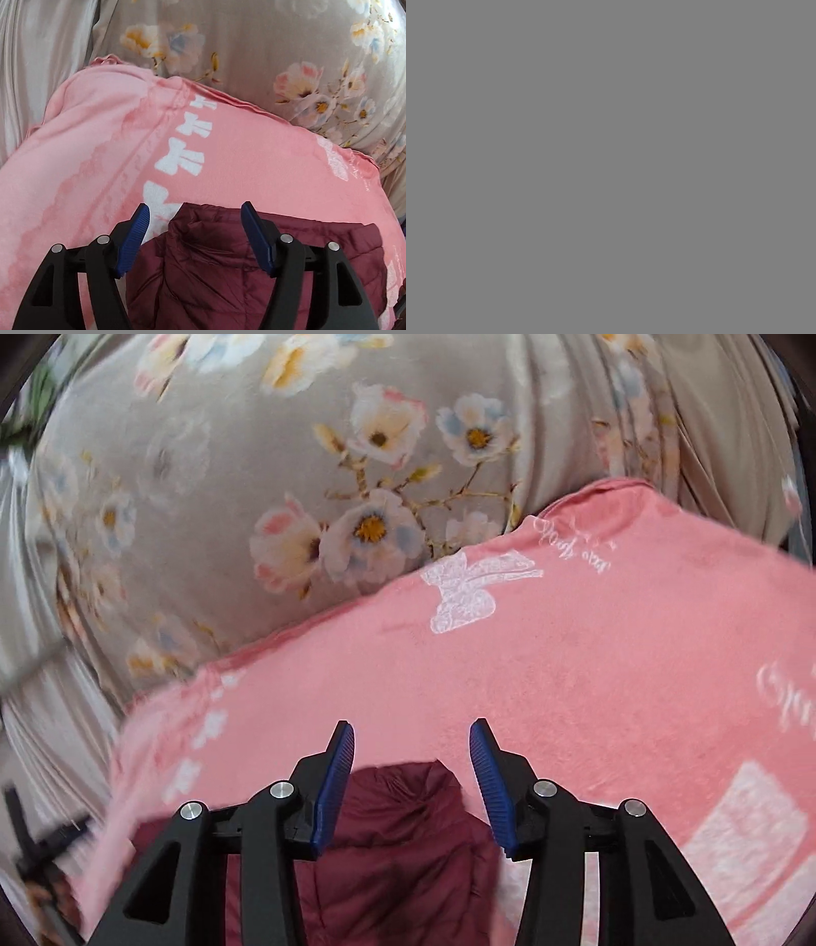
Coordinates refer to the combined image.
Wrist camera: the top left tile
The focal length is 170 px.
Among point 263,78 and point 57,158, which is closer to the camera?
point 57,158

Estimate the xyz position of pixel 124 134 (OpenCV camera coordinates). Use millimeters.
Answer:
(-184, -71, 371)

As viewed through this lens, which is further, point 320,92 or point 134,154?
point 320,92

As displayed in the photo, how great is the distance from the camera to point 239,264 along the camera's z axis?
0.199 meters

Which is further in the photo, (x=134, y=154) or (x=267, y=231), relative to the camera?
(x=134, y=154)

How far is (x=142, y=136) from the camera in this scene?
384 mm

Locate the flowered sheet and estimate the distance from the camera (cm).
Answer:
(250,46), 45.0 cm

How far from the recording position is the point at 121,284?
0.152m

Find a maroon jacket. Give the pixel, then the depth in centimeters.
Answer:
[217,282], 17.8 centimeters

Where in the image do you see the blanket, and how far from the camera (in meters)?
(96, 150), 0.304 meters

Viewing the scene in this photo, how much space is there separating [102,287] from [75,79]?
1.854 ft

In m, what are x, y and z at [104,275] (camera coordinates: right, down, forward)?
(-0.037, 0.043, 0.049)

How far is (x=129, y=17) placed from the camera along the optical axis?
380mm

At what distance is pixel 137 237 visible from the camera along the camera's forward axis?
8.7 centimetres

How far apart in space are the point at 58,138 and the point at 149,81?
33.3 centimetres

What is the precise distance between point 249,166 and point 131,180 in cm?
27.1

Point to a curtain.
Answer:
(25, 55)

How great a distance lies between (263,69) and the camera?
504 millimetres

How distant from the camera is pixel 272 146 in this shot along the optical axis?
50.8cm

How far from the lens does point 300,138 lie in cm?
58.6

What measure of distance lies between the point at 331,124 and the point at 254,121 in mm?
463
